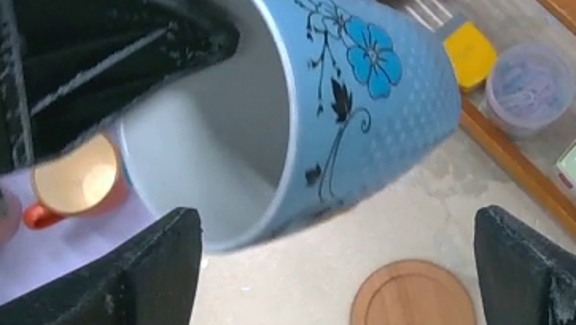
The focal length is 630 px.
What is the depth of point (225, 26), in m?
0.199
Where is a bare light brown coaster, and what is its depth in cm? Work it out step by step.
Pixel: (414, 317)
Endpoints: (352, 324), (474, 324)
Size in pixels = 474 - 352 = 122 px
Actual size: about 8.8 cm
Depth = focal length * actual size / size in pixels = 630 * 8.8 / 122 = 45.4 cm
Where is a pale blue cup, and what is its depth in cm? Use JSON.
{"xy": [336, 91], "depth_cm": 15.8}
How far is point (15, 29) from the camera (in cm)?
13.2
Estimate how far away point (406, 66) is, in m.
0.188
